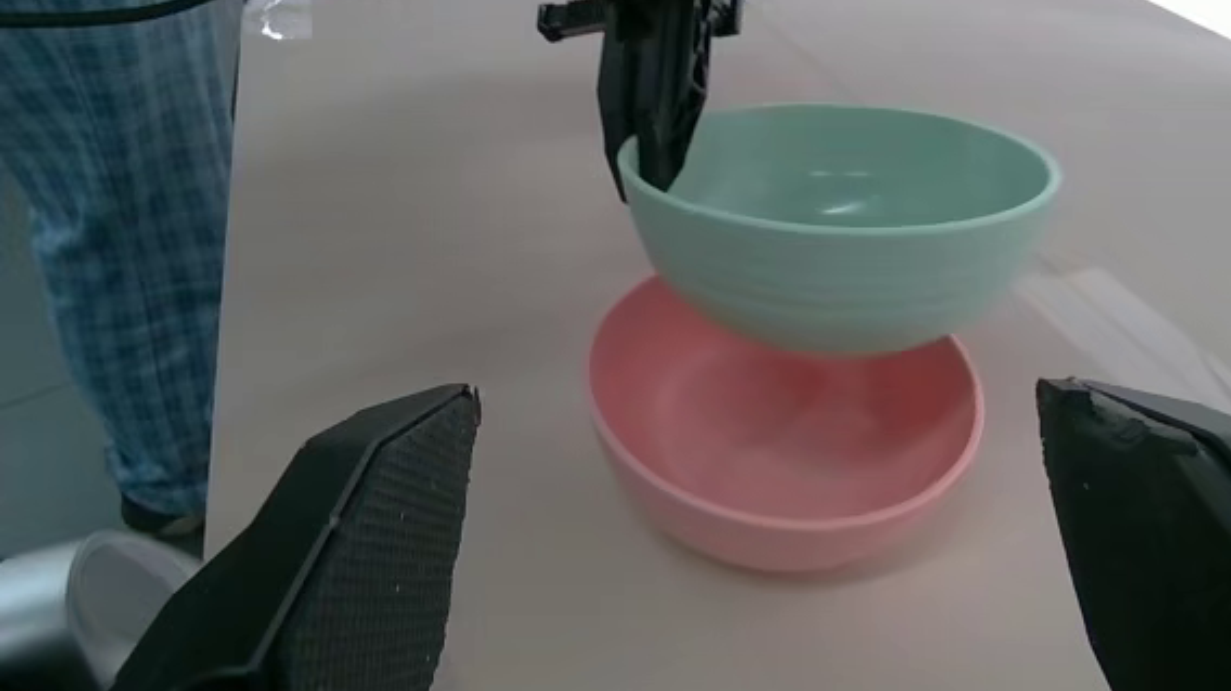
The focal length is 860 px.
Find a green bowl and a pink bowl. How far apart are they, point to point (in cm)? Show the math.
Green bowl: pixel (889, 213), depth ≈ 31.1 cm
Pink bowl: pixel (783, 462), depth ≈ 31.4 cm
Difference in the image plane ≈ 9.9 cm
Depth difference = 31.4 - 31.1 = 0.3 cm
Total distance = √(difference in the image plane² + depth difference²) = √(9.9² + 0.3²) = 9.9 cm
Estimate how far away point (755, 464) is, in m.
0.313
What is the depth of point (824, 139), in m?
0.326
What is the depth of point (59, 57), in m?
0.685
